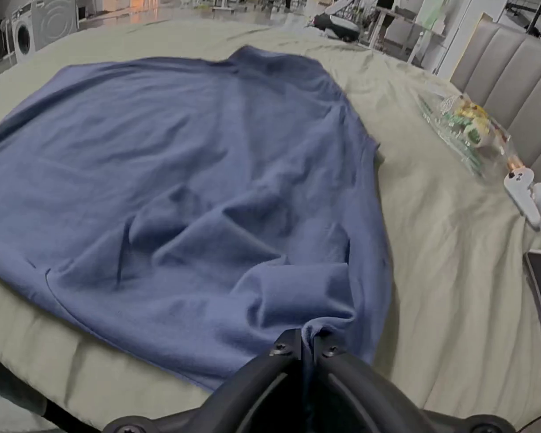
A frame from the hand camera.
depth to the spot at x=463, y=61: 26.5in
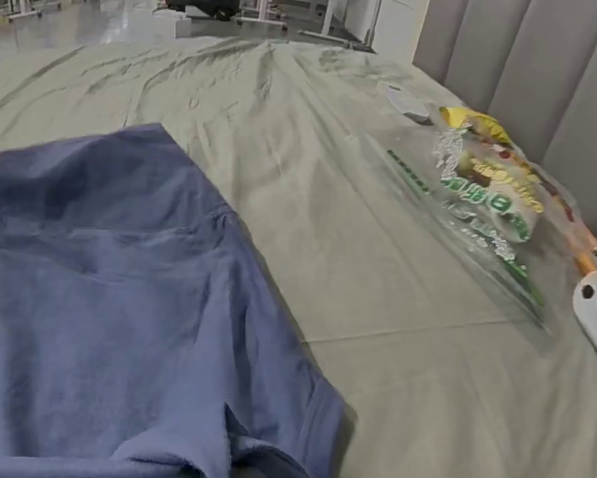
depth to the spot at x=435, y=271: 12.0in
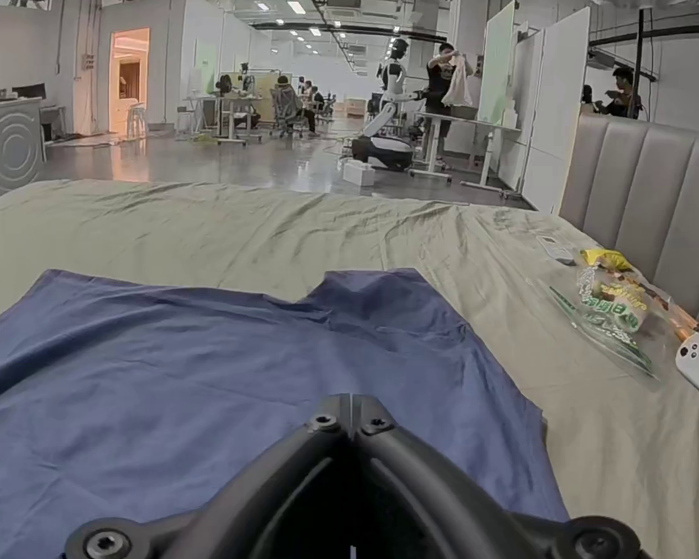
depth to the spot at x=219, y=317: 17.3in
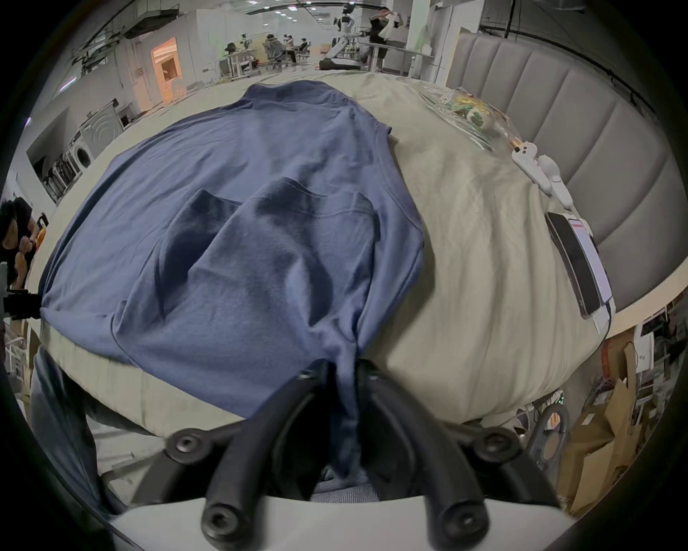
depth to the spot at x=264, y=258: 5.2in
